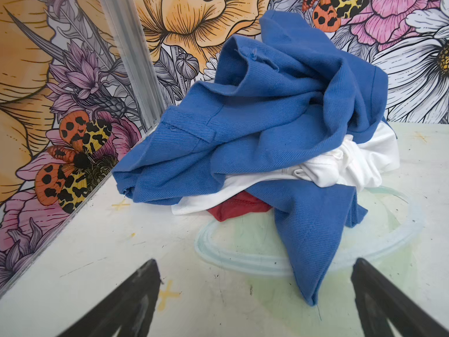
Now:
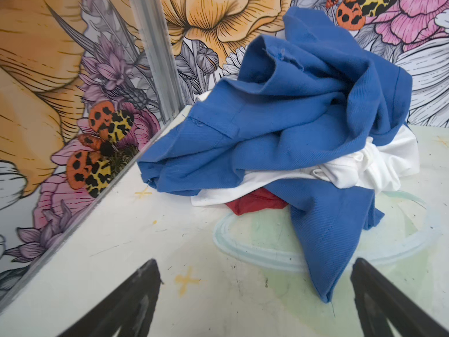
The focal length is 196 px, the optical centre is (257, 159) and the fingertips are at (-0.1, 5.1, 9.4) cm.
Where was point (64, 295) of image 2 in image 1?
[34, 320]
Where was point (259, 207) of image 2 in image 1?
[242, 211]
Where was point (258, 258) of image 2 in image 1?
[242, 264]
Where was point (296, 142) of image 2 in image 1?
[274, 143]
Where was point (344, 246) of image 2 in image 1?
[326, 245]
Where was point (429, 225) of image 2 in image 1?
[411, 218]
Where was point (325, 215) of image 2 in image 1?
[306, 215]
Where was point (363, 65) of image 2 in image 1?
[337, 63]
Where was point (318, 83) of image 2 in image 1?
[294, 83]
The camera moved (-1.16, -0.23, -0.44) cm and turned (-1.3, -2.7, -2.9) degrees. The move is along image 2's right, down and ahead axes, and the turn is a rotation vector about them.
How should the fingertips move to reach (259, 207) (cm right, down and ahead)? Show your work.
Same point in image 1: (242, 211)
Lens distortion: small
Corrected for the turn = (242, 211) rotated by (1.3, 2.7, 2.9) degrees = (249, 206)
Disparity in x = 249 − 259 = -10 px
Pixels from centre = 249 − 257 = -8 px
Depth = (focal length × move right − pixels from centre × move ahead) / disparity = (196 × (-1.16) − (-8) × (-0.44)) / (-10) = (-227.36 − 3.52) / (-10) = -230.88 / (-10) = 23.1 cm
Right of the camera ≈ 0.2 cm
Down from the camera ≈ 5.2 cm
Offset = (right, down, depth) − fingertips = (0.2, 5.2, 23.1) − (-0.1, 5.1, 9.4) = (0.3, 0.1, 13.7) cm
Between the fingers? no
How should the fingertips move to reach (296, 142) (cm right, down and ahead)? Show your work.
Same point in image 1: (274, 143)
Lens distortion: small
Corrected for the turn = (274, 143) rotated by (1.3, 2.7, 2.9) degrees = (284, 140)
Disparity in x = 284 − 296 = -12 px
Pixels from centre = 284 − 257 = 27 px
Depth = (focal length × move right − pixels from centre × move ahead) / disparity = (196 × (-1.16) − 27 × (-0.44)) / (-12) = (-227.36 − (-11.88)) / (-12) = -215.48 / (-12) = 18.0 cm
Right of the camera = (x − centre x) × depth / focal length = (296 − 257) × 18.0 / 196 = 3.6 cm
Down from the camera = (y − centre y) × depth / focal length = (142 − 159) × 18.0 / 196 = -1.6 cm
Offset = (right, down, depth) − fingertips = (3.6, -1.6, 18.0) − (-0.1, 5.1, 9.4) = (3.7, -6.7, 8.6) cm
Between the fingers? no
